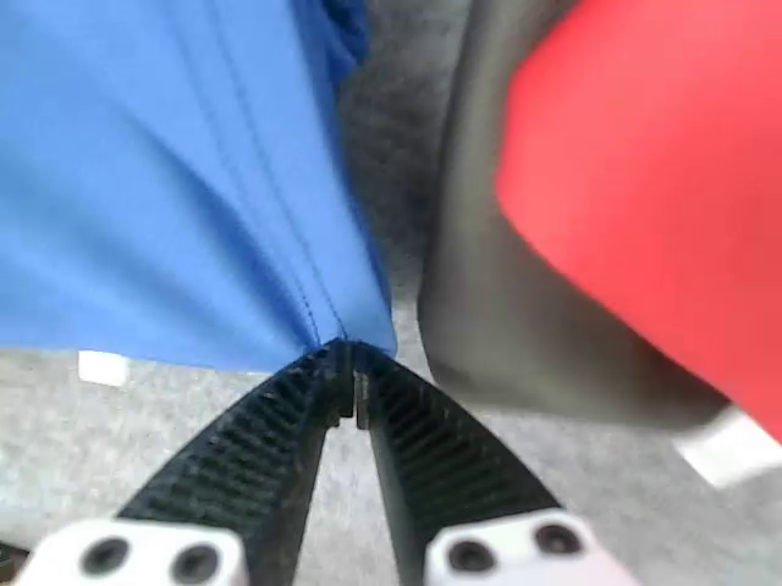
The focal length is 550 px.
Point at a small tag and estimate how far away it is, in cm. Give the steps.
Position in the image: (728, 452)
Opposite edges: (714, 422), (747, 478)
Size in pixels = √((747 − 714)² + (478 − 422)²) = 65 px
Physical size ≈ 1.3 cm
Distance = focal length × physical size ÷ size in pixels = 550 × 1.3 ÷ 65 = 11.0 cm
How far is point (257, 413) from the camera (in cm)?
10.3
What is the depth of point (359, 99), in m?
0.12
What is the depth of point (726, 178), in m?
0.07
